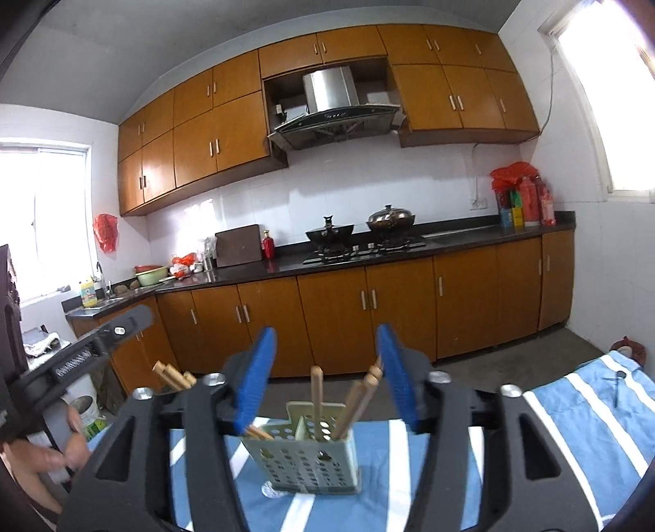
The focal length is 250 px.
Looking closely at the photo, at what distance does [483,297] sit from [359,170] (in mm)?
1239

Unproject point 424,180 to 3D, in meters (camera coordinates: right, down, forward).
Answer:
(0.731, -0.642, 1.735)

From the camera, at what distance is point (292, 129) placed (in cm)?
138.2

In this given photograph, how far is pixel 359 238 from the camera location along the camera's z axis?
5.556 feet

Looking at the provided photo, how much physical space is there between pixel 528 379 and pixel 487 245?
825 mm

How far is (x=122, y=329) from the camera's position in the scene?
0.135m

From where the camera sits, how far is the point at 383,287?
1.339 m

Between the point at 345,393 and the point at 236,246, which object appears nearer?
the point at 345,393

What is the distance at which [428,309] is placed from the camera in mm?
1330

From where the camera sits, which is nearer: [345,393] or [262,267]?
[345,393]

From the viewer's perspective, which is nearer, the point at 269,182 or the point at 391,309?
the point at 391,309

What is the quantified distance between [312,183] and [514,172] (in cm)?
158.6

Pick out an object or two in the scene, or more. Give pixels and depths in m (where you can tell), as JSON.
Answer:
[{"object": "pale green perforated holder", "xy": [303, 458], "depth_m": 0.227}, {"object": "red bottles", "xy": [532, 201], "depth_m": 1.271}, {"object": "blue-and-white striped cloth", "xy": [573, 430]}]

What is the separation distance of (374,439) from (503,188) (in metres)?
1.922

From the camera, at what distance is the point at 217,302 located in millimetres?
1487

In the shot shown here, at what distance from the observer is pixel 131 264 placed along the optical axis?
6.116 feet

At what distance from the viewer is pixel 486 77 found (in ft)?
3.837

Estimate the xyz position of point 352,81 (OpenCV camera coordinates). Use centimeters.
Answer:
(17.0, -126.1, 138.6)
